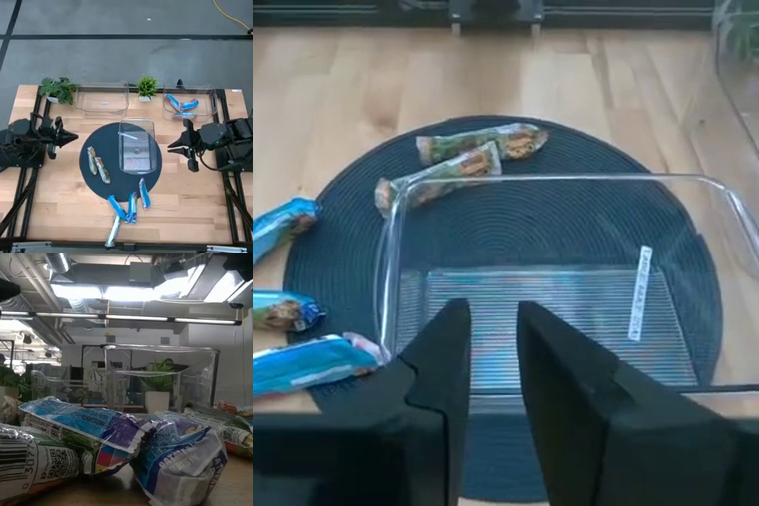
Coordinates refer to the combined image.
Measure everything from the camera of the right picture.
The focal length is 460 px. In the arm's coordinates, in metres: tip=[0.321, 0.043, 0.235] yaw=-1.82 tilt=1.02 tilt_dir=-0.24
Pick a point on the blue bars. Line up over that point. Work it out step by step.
Blue bars: pixel (255, 241)
Where the gripper would land: (475, 502)
Offset right in the picture ~ -0.185 m
Offset up in the picture ~ 0.195 m
Picture right, in the arm's axes = (cos(yaw), sin(yaw)) = (cos(-1.82), sin(-1.82)) = (-0.247, -0.969)
Picture up, in the arm's axes = (-sin(yaw), cos(yaw)) = (0.969, -0.247)
Move = offset right * picture right + offset up * picture up = -0.185 * (-0.247, -0.969) + 0.195 * (0.969, -0.247) = (0.235, 0.131) m
Goal = tip + move = (0.321, 0.043) + (0.235, 0.131) = (0.556, 0.174) m
Length of the move = sqrt(0.235**2 + 0.131**2) = 0.269 m
Lined up before the move (within 0.02 m)? 0.269 >= 0.02, so no
